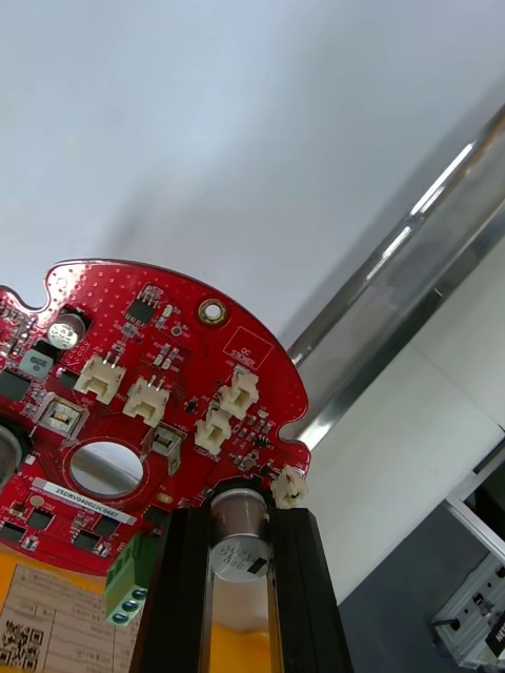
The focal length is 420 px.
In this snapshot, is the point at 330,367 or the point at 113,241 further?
the point at 330,367

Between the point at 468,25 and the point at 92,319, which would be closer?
the point at 92,319

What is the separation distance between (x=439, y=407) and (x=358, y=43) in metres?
0.18

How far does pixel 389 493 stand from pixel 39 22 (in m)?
0.28

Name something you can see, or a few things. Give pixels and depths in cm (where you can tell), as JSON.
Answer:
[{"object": "metal tray", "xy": [420, 265], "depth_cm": 17.1}, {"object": "round red circuit board", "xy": [158, 379]}]

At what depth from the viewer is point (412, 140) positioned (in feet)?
0.56

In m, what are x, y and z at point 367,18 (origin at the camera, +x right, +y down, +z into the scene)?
(0.047, -0.114, 0.152)

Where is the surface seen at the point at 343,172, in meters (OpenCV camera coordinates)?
(0.041, -0.063, 0.169)

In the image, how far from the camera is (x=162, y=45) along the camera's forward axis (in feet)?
0.46

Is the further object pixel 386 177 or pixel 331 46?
pixel 386 177

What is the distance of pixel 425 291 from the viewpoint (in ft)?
0.54

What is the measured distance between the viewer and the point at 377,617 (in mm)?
1617

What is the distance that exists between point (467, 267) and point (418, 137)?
0.192 feet

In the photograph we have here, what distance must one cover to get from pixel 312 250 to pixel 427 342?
83 mm

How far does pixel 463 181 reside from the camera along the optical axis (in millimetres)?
176

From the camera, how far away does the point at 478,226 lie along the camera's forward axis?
0.534 ft

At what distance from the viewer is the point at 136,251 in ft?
0.53

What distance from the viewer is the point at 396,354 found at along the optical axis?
0.556ft
